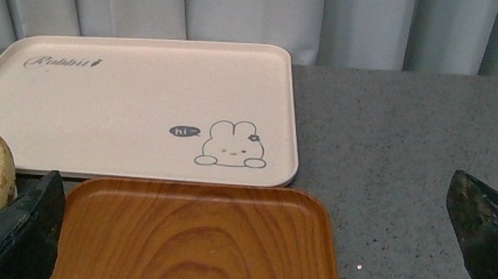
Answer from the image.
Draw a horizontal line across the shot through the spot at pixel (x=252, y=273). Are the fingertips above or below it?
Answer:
above
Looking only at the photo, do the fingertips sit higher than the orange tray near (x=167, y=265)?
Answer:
yes
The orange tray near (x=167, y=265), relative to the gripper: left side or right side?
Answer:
left
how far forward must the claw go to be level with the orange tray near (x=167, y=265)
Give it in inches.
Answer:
6.2 inches
